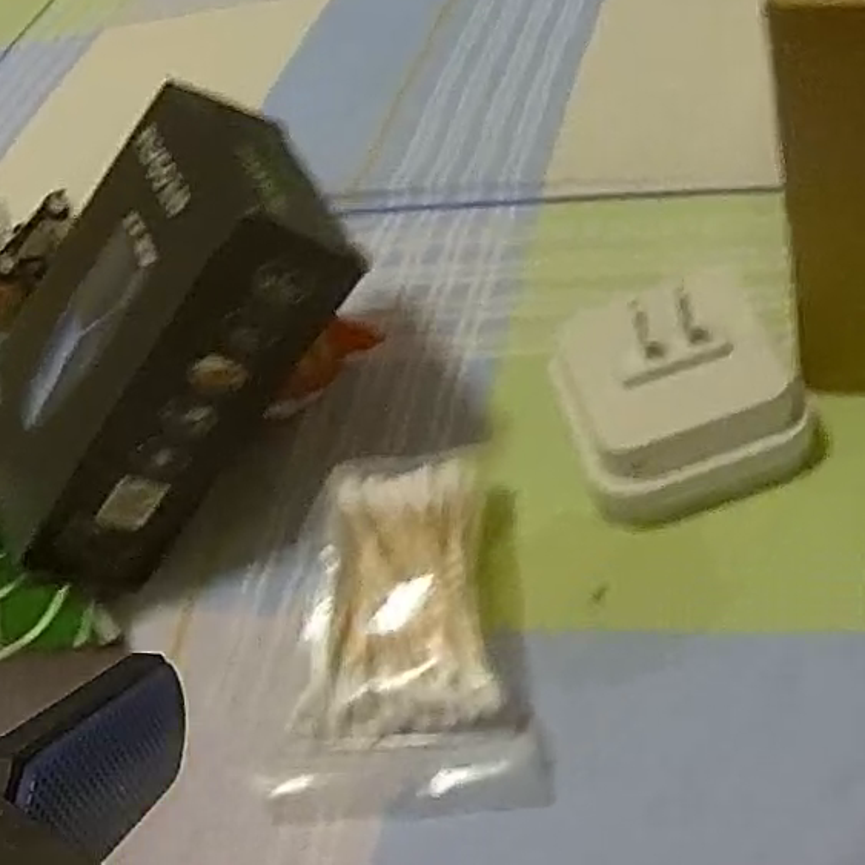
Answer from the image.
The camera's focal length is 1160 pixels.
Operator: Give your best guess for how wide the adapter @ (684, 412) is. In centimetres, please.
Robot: Looks like 6.2 cm.
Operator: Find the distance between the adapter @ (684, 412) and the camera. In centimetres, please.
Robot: That's 29.8 cm.
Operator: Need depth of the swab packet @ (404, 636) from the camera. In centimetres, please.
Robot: Its depth is about 28.6 cm.
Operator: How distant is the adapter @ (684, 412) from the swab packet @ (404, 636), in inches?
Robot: Around 3.6 in, point to point.
